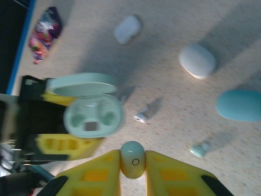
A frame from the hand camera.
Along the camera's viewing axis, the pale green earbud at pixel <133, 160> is 8.4 cm out.
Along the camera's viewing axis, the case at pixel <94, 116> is 14.6 cm out.
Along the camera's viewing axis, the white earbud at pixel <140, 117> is 29.1 cm out.
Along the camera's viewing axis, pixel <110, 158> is 8.0 cm out.
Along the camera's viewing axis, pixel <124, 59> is 34.5 cm out.
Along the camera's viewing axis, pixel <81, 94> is 15.5 cm out.
